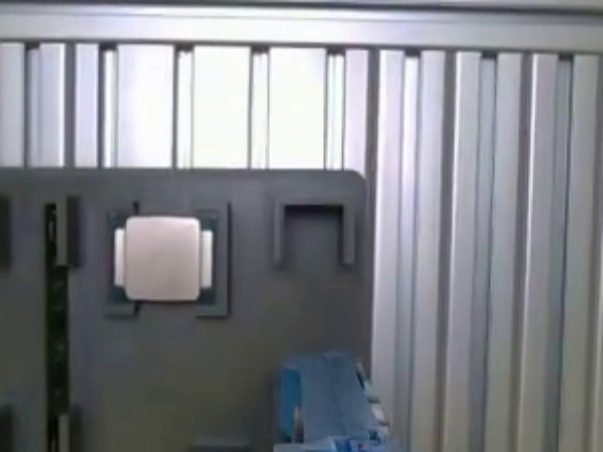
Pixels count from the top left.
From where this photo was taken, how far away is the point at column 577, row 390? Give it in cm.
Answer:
The point at column 577, row 390 sits about 41.2 centimeters away.
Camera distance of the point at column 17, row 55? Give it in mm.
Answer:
410 millimeters, roughly.
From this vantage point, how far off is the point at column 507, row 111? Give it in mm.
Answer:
The depth is 415 millimeters.
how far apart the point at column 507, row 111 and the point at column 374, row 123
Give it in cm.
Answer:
Roughly 6.9 centimeters.
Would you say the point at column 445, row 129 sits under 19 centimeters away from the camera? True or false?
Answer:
false
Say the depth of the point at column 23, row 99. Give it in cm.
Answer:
41.0 centimeters, roughly.
